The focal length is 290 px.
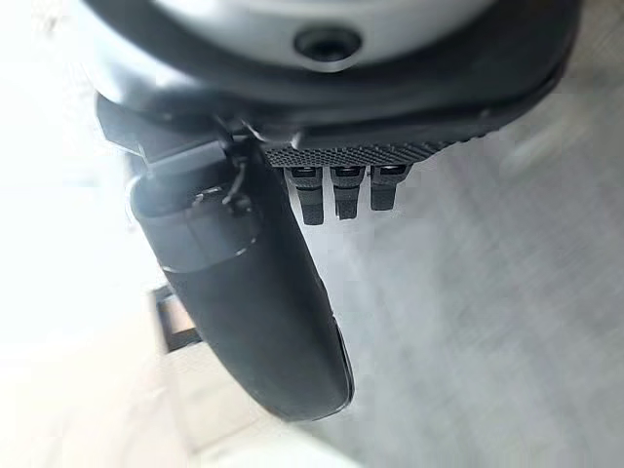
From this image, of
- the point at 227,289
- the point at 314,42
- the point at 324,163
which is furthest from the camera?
the point at 324,163

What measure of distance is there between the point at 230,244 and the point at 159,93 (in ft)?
0.097

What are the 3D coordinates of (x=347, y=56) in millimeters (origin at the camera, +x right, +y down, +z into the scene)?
(6, -30, 46)

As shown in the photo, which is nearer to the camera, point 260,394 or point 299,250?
point 299,250

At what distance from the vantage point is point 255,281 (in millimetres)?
67

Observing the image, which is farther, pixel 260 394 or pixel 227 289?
pixel 260 394

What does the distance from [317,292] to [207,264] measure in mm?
29

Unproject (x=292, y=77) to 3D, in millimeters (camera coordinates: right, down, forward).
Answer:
(-3, -27, 48)

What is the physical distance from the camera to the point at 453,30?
1.75 inches

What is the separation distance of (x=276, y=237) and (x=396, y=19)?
1.70 inches

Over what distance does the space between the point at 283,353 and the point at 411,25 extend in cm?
7.9

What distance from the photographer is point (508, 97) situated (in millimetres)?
52

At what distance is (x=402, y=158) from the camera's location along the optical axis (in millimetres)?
77

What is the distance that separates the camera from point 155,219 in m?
0.060

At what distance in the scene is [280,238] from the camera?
6.6 centimetres

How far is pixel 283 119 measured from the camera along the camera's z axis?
5.3 cm

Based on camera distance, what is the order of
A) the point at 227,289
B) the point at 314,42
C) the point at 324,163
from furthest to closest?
the point at 324,163 → the point at 227,289 → the point at 314,42

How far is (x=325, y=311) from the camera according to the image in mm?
91

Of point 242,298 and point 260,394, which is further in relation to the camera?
point 260,394

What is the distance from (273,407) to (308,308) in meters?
0.059

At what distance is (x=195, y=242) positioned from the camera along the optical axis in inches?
2.43

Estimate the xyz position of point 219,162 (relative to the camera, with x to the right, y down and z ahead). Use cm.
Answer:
(-1.8, -1.6, 5.7)

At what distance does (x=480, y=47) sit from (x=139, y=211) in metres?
0.067
